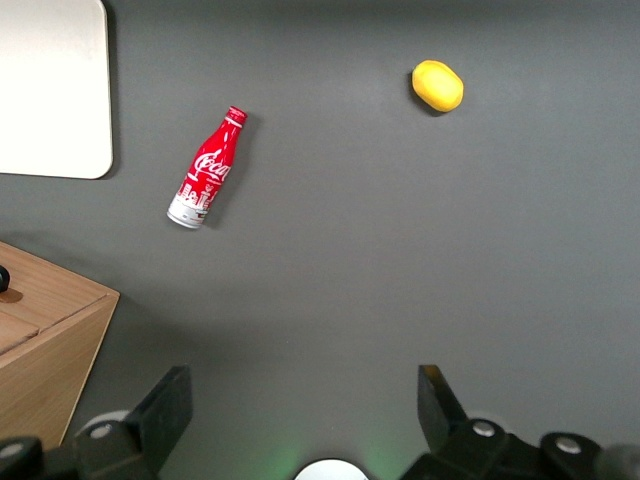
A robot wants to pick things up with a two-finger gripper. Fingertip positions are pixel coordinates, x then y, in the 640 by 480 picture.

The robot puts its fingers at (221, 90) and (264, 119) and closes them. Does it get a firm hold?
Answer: No

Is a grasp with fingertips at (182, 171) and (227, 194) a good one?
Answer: Yes

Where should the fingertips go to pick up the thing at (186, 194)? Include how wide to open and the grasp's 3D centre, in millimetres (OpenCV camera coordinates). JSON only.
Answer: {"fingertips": [[190, 155], [233, 179]], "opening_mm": 72, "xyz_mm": [-168, -110, 577]}

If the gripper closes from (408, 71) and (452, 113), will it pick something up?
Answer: Yes

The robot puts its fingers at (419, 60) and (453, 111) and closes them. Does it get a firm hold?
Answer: Yes

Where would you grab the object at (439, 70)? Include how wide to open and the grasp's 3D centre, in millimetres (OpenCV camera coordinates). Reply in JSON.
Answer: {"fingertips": [[417, 106], [452, 68]], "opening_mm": 73, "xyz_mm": [163, -225, 565]}

